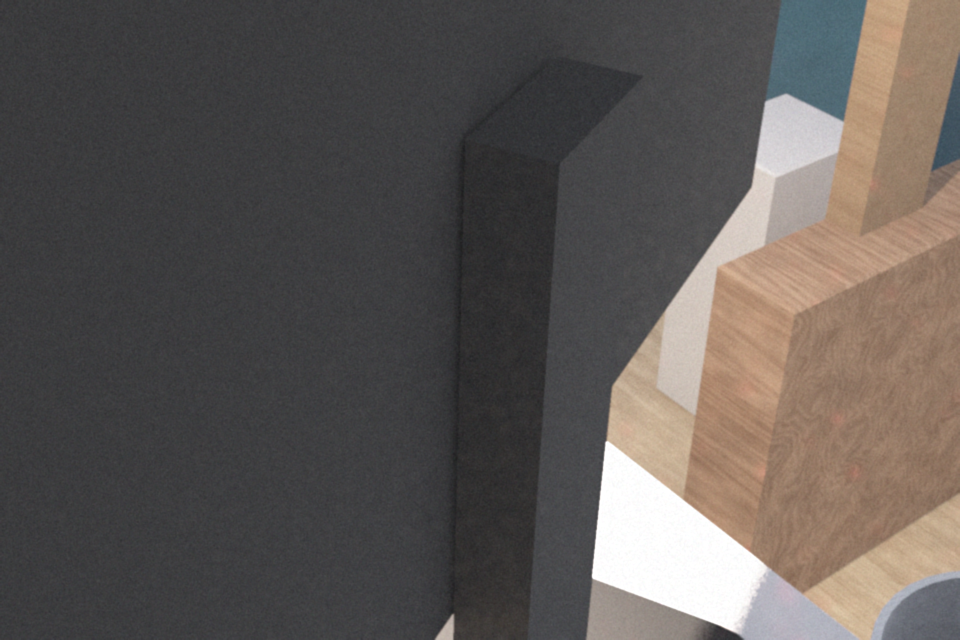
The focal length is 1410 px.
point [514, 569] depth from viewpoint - 41cm
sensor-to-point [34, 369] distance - 22cm
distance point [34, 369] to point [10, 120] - 4cm
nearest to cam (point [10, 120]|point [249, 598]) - point [10, 120]
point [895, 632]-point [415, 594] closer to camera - point [415, 594]
